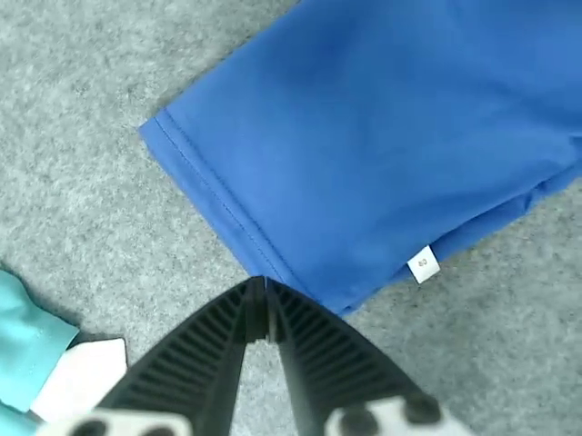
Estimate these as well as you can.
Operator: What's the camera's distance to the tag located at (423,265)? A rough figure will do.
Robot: 23 centimeters
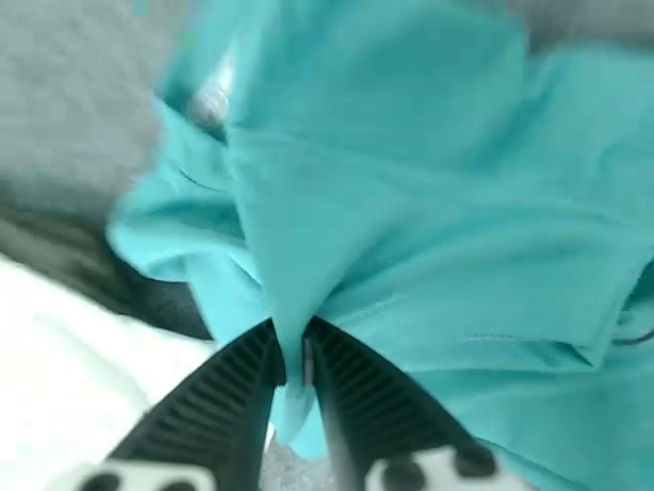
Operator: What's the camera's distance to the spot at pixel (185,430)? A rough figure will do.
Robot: 9 centimeters
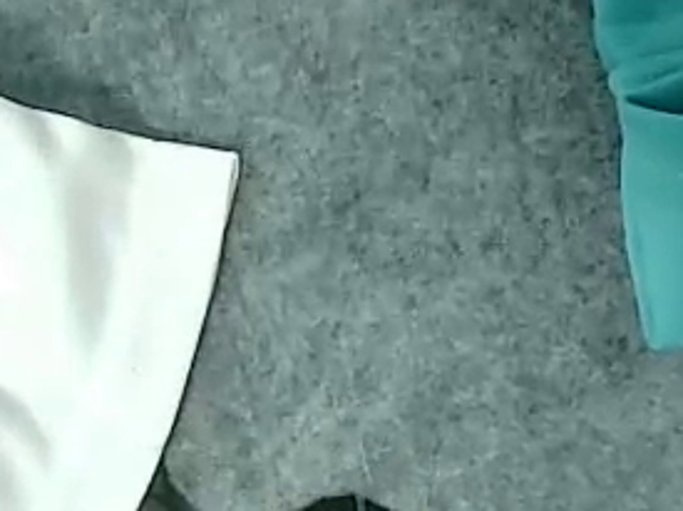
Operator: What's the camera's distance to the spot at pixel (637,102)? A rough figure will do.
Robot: 22 centimeters
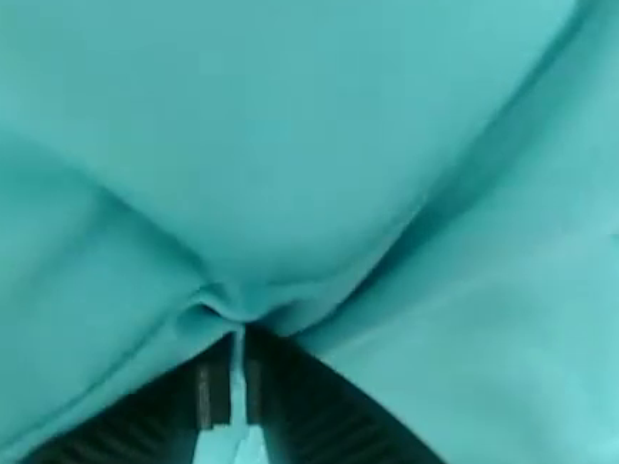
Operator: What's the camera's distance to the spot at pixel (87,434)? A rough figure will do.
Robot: 9 centimeters
